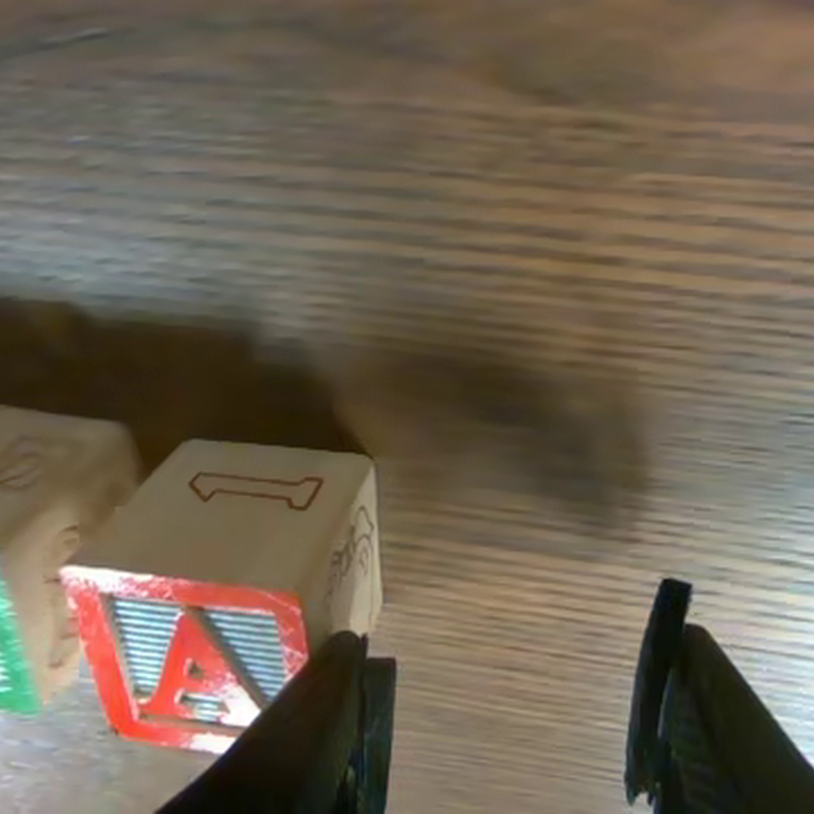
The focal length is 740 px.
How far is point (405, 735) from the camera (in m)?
0.13
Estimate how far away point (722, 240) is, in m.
0.09
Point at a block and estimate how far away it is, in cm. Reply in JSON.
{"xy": [222, 575], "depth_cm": 8.7}
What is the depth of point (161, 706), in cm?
9.5
